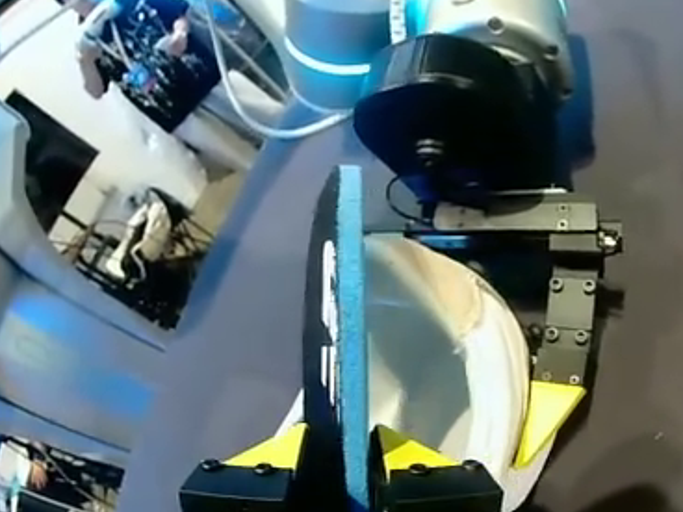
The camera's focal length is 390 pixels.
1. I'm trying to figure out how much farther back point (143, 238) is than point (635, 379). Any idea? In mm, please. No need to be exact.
1734 mm more distance.
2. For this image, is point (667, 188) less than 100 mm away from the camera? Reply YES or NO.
NO
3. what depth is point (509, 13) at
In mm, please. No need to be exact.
I'd estimate 164 mm.
